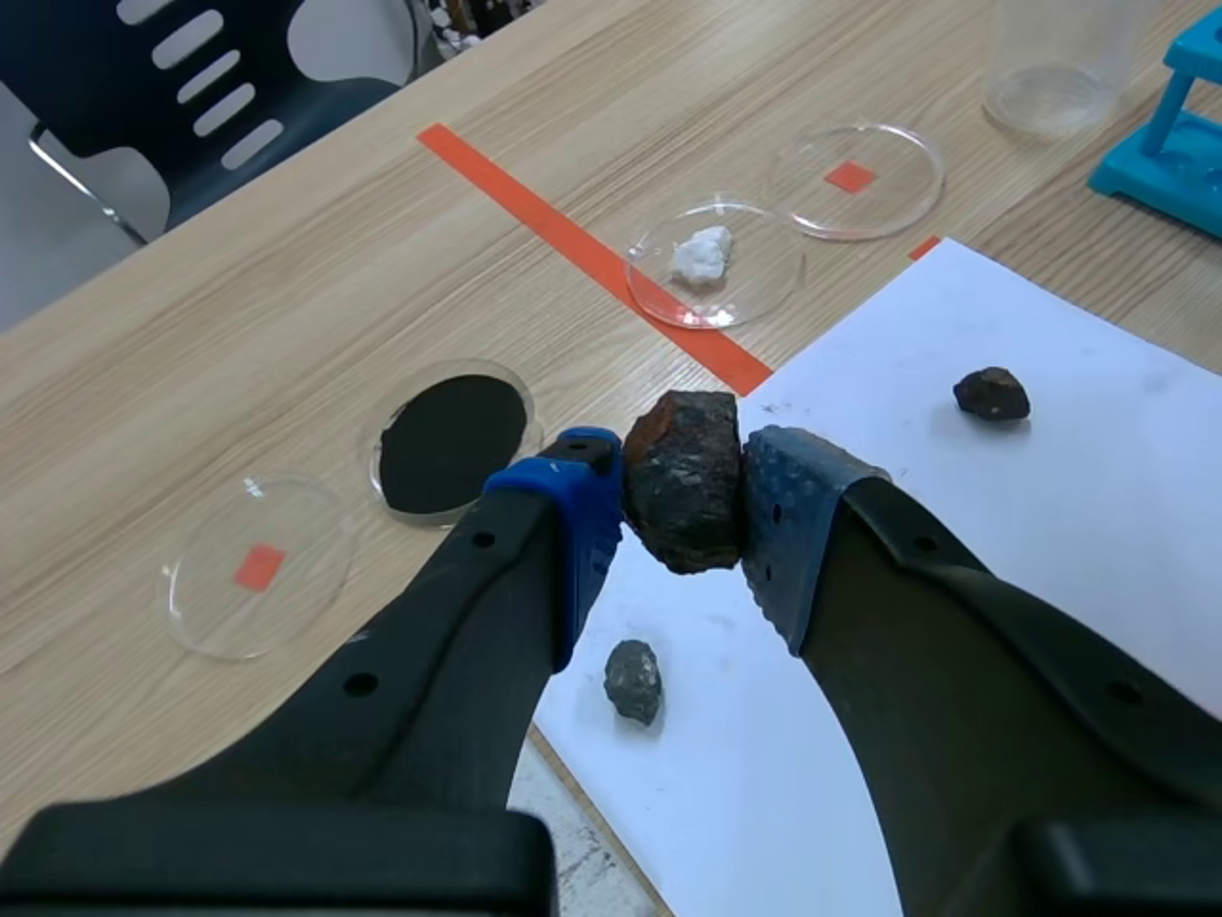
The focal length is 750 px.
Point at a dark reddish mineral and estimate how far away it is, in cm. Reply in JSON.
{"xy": [686, 478], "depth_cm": 14.0}
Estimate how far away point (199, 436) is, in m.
0.400
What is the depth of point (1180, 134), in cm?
35.7
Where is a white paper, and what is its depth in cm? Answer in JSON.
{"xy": [1091, 497], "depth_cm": 28.8}
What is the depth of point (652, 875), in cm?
24.8
